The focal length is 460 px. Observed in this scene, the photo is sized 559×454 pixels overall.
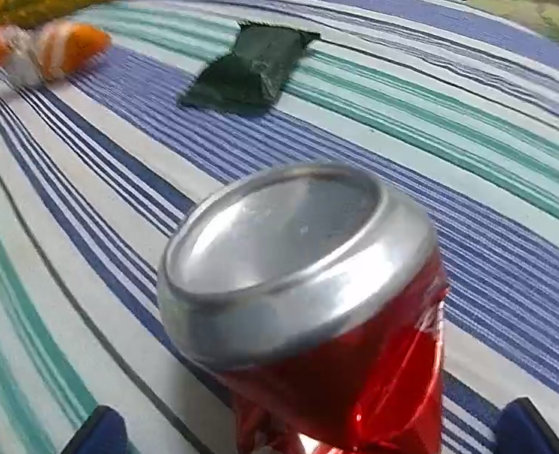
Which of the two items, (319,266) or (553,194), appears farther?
(553,194)

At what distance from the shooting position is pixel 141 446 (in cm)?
11.2

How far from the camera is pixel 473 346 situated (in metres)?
0.121

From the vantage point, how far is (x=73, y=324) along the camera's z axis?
0.145 metres

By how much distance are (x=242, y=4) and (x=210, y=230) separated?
1.035 ft

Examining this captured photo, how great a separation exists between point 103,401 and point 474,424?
10.6cm

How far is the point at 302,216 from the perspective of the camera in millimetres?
104

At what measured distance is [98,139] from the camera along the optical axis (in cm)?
22.9

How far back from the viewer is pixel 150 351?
5.28 inches

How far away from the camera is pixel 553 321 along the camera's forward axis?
0.401ft

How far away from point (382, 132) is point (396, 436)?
0.151 meters

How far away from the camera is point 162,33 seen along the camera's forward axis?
33.6 cm

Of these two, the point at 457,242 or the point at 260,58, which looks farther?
the point at 260,58

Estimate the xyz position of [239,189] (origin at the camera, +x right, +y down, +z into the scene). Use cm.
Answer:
(-1.0, -0.9, 11.4)

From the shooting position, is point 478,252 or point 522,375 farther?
point 478,252

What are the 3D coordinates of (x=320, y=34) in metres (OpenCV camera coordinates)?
(0.023, -0.118, 0.265)

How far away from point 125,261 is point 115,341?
3.4 centimetres

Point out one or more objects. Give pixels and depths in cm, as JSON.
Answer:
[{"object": "crushed red soda can", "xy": [308, 303], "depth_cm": 7.5}]
